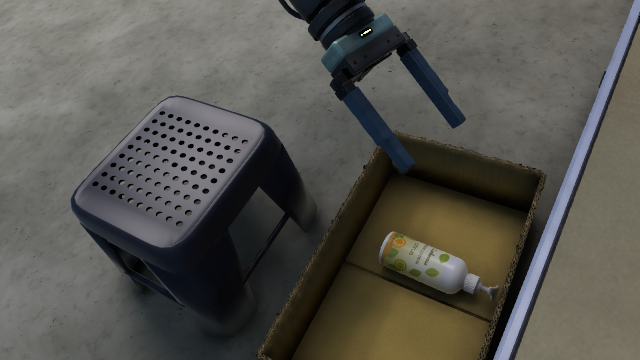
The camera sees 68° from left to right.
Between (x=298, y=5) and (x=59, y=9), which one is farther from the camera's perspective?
(x=59, y=9)

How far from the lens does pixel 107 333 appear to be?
764mm

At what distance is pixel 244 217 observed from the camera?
85.3 cm

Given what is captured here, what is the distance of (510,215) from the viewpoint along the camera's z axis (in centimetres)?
75.4

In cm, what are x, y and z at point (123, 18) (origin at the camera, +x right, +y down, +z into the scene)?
(-55.4, -45.6, 134.2)

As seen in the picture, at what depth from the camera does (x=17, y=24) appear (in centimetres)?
143.1

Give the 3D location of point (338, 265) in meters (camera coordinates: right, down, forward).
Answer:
(0.029, 0.133, 0.741)

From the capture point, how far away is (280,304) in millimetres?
741

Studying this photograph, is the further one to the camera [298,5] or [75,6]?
[75,6]

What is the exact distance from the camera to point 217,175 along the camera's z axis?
24.73 inches

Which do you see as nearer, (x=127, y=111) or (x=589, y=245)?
(x=589, y=245)

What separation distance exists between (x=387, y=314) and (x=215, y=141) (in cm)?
35.1

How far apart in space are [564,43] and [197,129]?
2.501ft

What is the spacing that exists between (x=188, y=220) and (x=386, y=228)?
332mm

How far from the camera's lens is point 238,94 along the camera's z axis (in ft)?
3.470

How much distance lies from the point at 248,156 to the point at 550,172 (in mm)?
507

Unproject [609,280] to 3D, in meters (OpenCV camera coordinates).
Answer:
(0.124, 0.043, 0.204)

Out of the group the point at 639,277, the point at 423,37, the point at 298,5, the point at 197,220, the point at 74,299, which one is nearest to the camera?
the point at 639,277

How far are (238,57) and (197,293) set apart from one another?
67.7 cm

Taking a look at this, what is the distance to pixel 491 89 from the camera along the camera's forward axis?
0.932m

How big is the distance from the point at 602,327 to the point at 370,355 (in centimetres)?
50.8

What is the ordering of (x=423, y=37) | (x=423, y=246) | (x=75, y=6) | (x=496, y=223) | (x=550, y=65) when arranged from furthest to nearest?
(x=75, y=6), (x=423, y=37), (x=550, y=65), (x=496, y=223), (x=423, y=246)

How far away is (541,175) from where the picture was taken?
672mm
